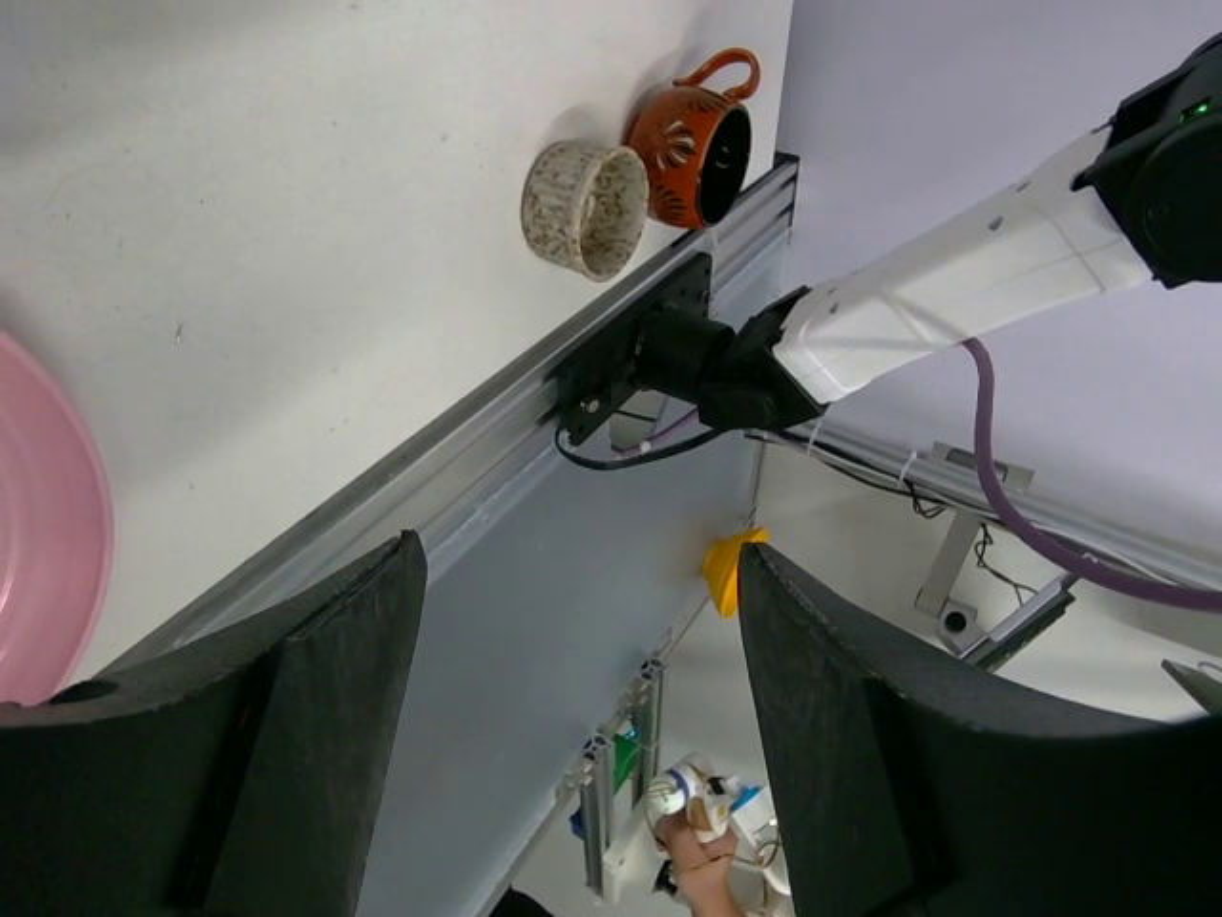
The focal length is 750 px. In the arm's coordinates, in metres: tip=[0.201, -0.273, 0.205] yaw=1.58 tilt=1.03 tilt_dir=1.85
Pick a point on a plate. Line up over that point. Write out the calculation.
Plate: at (58, 516)
Spot straight below the gripper: (65, 315)
Error right in the picture ≈ -0.032 m
Error up in the picture ≈ -0.053 m
Picture right, in the arm's axes = (cos(yaw), sin(yaw)) = (cos(1.58), sin(1.58)) = (-0.009, 1.000)
Picture up, in the arm's axes = (-sin(yaw), cos(yaw)) = (-1.000, -0.009)
Move = error right * picture right + error up * picture up = -0.032 * (-0.009, 1.000) + (-0.053) * (-1.000, -0.009) = (0.053, -0.032) m
Target = tip + move = (0.201, -0.273) + (0.053, -0.032) = (0.254, -0.305) m
Distance to move = sqrt(0.053^2 + (-0.032)^2) = 0.062 m
Already lined up (within 0.02 m)? 0.062 >= 0.02, so no
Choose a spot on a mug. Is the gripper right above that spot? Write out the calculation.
Mug: at (690, 134)
Spot straight below the gripper: (65, 315)
Error right in the picture ≈ 0.322 m
Error up in the picture ≈ -0.003 m
Picture right, in the arm's axes = (cos(yaw), sin(yaw)) = (cos(1.58), sin(1.58)) = (-0.009, 1.000)
Picture up, in the arm's axes = (-sin(yaw), cos(yaw)) = (-1.000, -0.009)
Move = error right * picture right + error up * picture up = 0.322 * (-0.009, 1.000) + (-0.003) * (-1.000, -0.009) = (0.000, 0.322) m
Target = tip + move = (0.201, -0.273) + (0.000, 0.322) = (0.201, 0.049) m
Distance to move = sqrt(0.000^2 + 0.322^2) = 0.322 m
Lined up (within 0.02 m)? 0.322 >= 0.02, so no
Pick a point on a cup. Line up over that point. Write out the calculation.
Cup: at (604, 199)
Spot straight below the gripper: (65, 315)
Error right in the picture ≈ 0.286 m
Error up in the picture ≈ -0.037 m (as if seen from straight overhead; perspective puts the point's pixel above the landing spot)
Picture right, in the arm's axes = (cos(yaw), sin(yaw)) = (cos(1.58), sin(1.58)) = (-0.009, 1.000)
Picture up, in the arm's axes = (-sin(yaw), cos(yaw)) = (-1.000, -0.009)
Move = error right * picture right + error up * picture up = 0.286 * (-0.009, 1.000) + (-0.037) * (-1.000, -0.009) = (0.034, 0.286) m
Target = tip + move = (0.201, -0.273) + (0.034, 0.286) = (0.235, 0.013) m
Distance to move = sqrt(0.034^2 + 0.286^2) = 0.288 m
Already lined up (within 0.02 m)? 0.288 >= 0.02, so no
